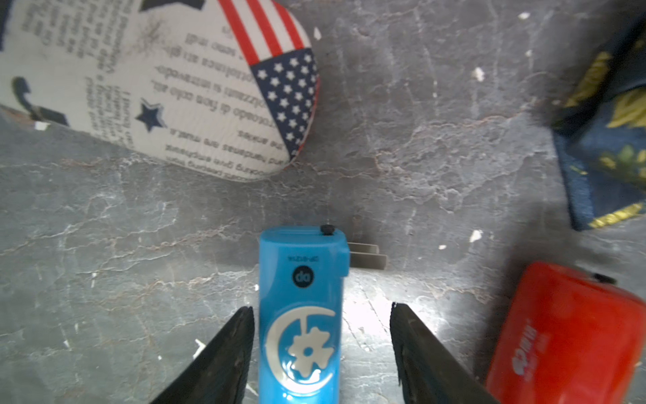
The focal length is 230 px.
Question: left/right + up/down from the tool axis to the newsprint-and-flag fabric pouch at pixel (175, 88)
Roughly is fine. Reply in plain English.
Answer: The alignment correction needed for the newsprint-and-flag fabric pouch at pixel (175, 88) in the tool frame is 43 mm to the left and 84 mm up.

Question: Which of the red plastic flashlight at pixel (566, 332) and the glossy blue plastic flashlight at pixel (302, 279) is closer to the fingertips? Reply in plain English.
Answer: Of the glossy blue plastic flashlight at pixel (302, 279) and the red plastic flashlight at pixel (566, 332), the one the claw is nearest to is the glossy blue plastic flashlight.

Question: Is the newsprint-and-flag fabric pouch at pixel (175, 88) still farther away than 20 mm along the line the tool tip is pointing?
Answer: No

